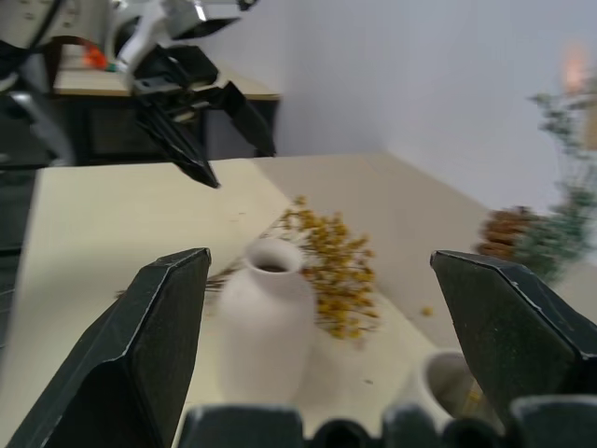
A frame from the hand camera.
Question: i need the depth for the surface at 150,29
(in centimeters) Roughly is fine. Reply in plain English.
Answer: From the lens, the surface at 150,29 is about 25 cm away.

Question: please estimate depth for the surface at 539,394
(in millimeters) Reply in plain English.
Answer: From the lens, the surface at 539,394 is about 64 mm away.

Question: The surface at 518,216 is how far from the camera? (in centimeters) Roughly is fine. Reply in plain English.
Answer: The range from the camera to the surface at 518,216 is 21 cm.

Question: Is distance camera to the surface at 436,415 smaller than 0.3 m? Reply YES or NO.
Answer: YES

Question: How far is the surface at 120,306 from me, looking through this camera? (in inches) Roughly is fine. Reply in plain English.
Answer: The range from the camera to the surface at 120,306 is 3 in.

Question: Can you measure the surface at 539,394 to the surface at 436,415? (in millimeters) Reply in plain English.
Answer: The surface at 436,415 lies at a distance from the surface at 539,394 of about 129 mm.

